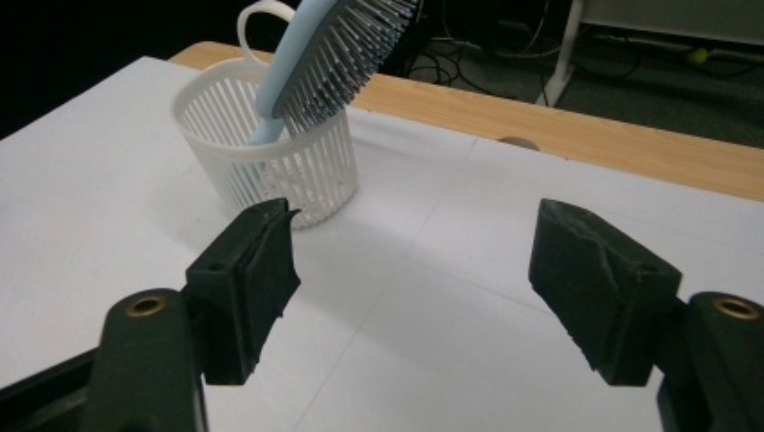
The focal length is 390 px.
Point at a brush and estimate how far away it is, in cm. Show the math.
Position in the image: (343, 33)
Endpoints: (281, 41), (359, 86)
Span in pixels = √((359 - 281)² + (86 - 41)²) = 90 px
True span ≈ 4.9 cm
Depth = focal length × true span / span in pixels = 390 × 4.9 / 90 = 21.2 cm
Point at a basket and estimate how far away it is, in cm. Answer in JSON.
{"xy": [298, 168], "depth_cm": 26.5}
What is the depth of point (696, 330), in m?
0.061
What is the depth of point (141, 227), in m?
0.339
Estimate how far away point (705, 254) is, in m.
0.264
